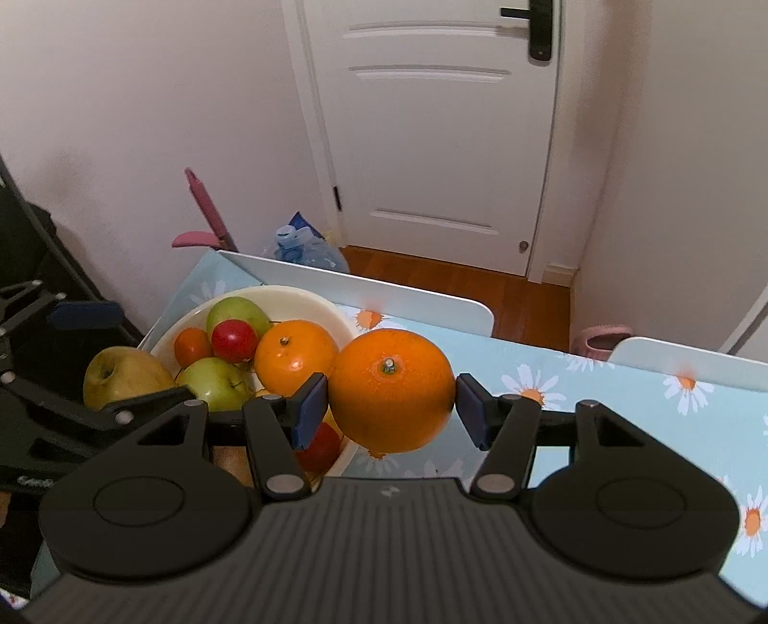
Q: For a two-finger grasp, how wide is the orange located at (390,384)? Measure in mm. Tell me briefly.
A: 47mm, roughly.
Q: Distance from the orange located at (390,384) to the bowl located at (281,302)? Measure in mm. Answer in a sentence.
A: The distance is about 203mm.
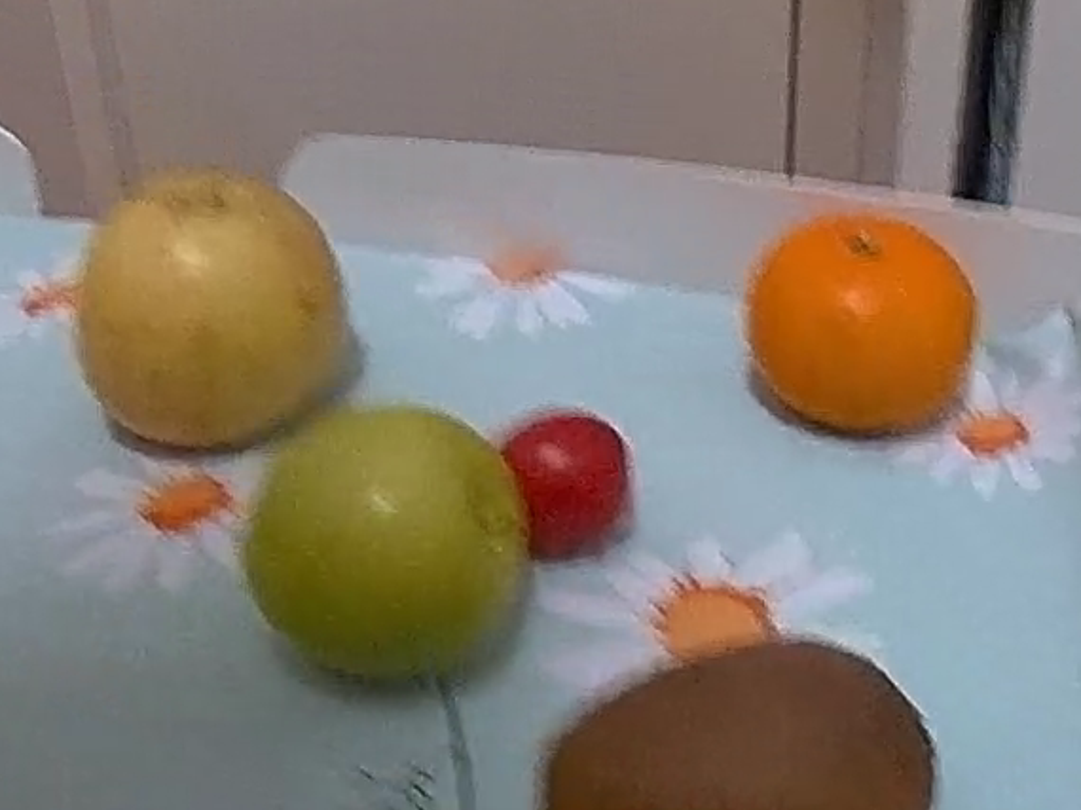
Q: For a two-finger grasp, how wide is the green apple located at (389,537)? Measure in mm. Tell me briefly.
A: 56mm, roughly.
Q: Distance from the green apple located at (389,537) to the kiwi located at (791,742)? Measure in mm. Answer in a sentence.
A: The distance is about 86mm.
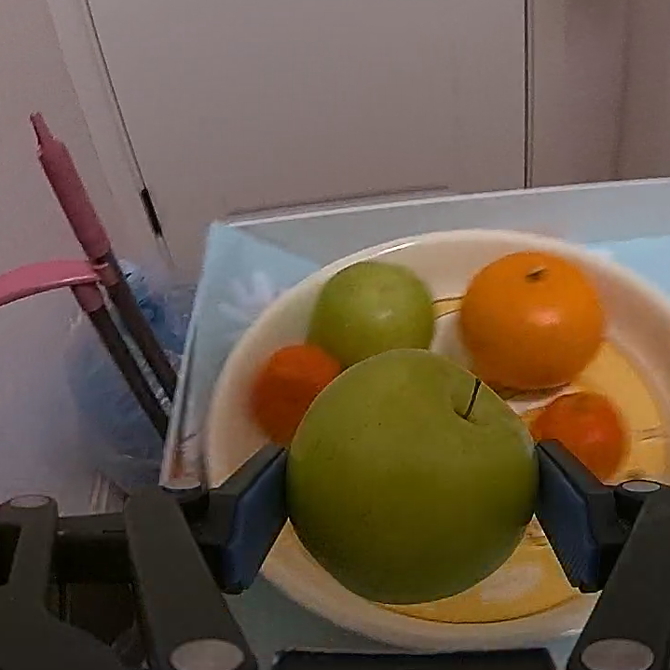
Q: For a two-finger grasp, how wide is the small orange located at (527,316)? Measure in mm. Tell me briefly.
A: 60mm, roughly.
